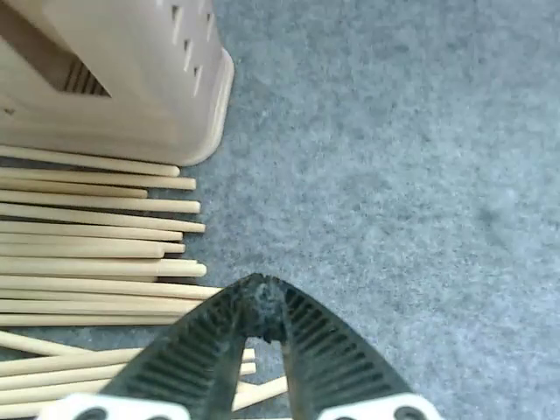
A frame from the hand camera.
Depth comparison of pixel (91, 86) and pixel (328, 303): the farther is pixel (328, 303).
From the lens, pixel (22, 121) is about 0.173 meters away.
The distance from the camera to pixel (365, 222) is 0.188 meters.
